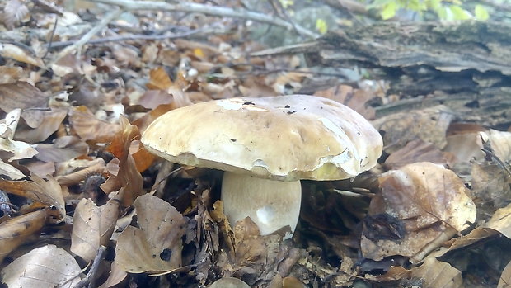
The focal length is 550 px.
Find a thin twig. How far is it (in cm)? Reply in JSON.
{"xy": [132, 38], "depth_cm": 64.8}
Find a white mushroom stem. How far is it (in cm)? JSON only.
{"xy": [261, 201], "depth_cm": 34.3}
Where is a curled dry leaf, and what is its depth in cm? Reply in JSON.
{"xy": [419, 210], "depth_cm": 35.0}
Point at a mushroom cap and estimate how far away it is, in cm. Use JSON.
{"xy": [269, 138], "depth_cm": 29.3}
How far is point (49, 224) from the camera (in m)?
0.326
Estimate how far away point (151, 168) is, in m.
0.392
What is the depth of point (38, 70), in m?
0.515
